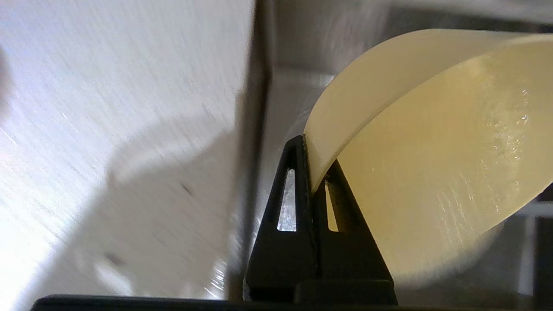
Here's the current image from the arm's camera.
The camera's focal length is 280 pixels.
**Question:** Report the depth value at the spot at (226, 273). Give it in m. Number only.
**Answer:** 0.23

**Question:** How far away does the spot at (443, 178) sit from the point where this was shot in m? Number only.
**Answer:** 0.16

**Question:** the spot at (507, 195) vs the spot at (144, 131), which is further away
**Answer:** spot at (144, 131)

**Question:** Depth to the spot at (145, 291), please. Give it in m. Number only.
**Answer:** 0.23

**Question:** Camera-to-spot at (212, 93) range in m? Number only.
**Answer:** 0.24

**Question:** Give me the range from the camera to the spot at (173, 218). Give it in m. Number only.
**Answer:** 0.23

